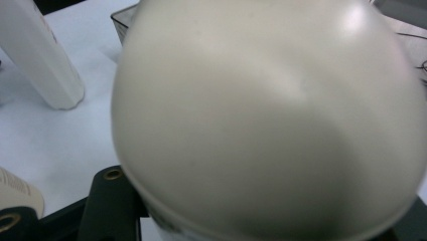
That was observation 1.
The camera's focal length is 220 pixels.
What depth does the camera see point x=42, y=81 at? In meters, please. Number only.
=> 0.275
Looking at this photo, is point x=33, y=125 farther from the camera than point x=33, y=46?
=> yes
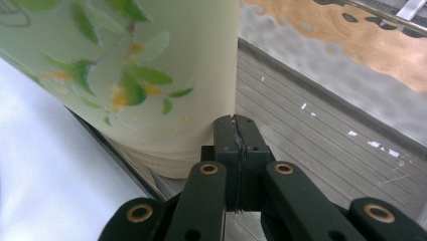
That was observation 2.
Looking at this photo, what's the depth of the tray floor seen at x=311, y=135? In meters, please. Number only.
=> 0.169
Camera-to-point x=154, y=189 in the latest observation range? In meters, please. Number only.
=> 0.161
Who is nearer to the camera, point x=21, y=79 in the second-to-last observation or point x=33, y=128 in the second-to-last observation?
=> point x=33, y=128 in the second-to-last observation
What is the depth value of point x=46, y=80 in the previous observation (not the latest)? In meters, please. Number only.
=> 0.276
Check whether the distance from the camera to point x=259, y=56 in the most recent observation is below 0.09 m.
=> no
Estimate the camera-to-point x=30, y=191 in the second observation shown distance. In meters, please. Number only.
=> 0.167
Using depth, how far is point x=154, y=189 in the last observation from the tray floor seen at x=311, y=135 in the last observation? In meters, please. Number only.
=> 0.126
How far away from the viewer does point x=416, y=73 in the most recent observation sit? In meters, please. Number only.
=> 0.129
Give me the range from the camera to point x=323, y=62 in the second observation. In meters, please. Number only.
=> 0.170
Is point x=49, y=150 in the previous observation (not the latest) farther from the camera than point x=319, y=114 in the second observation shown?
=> yes
